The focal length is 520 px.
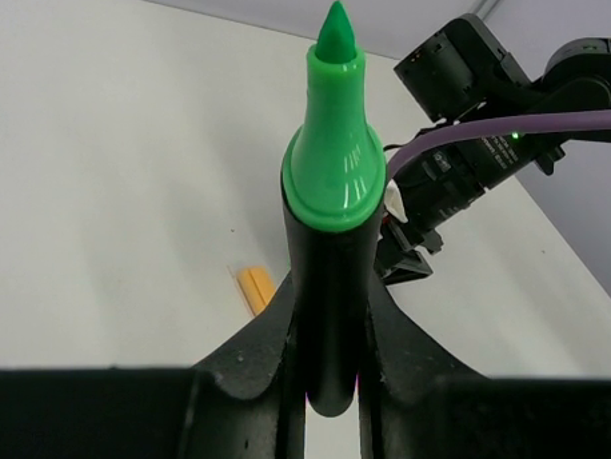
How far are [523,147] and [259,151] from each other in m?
0.284

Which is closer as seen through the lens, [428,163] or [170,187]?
[428,163]

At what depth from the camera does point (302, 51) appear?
76.1cm

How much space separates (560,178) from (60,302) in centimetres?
78.5

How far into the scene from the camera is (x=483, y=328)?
550mm

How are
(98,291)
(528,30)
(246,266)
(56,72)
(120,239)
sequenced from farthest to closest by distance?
(528,30) → (56,72) → (246,266) → (120,239) → (98,291)

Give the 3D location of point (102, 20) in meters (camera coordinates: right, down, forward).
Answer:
(-0.223, -0.229, 0.576)

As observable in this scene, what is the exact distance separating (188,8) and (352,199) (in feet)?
2.372

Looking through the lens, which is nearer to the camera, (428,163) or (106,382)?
(106,382)

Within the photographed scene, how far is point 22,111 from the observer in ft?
1.443

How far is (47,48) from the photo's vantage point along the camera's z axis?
505 mm

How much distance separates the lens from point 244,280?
427 millimetres

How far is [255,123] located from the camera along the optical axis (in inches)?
23.12

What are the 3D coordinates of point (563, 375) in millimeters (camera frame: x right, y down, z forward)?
(285, 162, 564)

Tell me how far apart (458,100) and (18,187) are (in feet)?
1.070

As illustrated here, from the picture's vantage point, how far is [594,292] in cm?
72.3

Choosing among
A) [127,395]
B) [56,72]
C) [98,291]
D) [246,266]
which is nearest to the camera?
[127,395]

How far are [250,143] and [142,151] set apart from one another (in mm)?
123

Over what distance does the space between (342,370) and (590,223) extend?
2.754 feet

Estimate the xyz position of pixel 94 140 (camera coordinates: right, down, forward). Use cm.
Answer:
(-18.2, -7.7, 45.8)

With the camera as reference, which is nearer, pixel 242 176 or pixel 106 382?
pixel 106 382

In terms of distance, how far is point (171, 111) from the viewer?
53.3 centimetres

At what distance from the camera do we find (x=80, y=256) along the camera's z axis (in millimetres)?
382
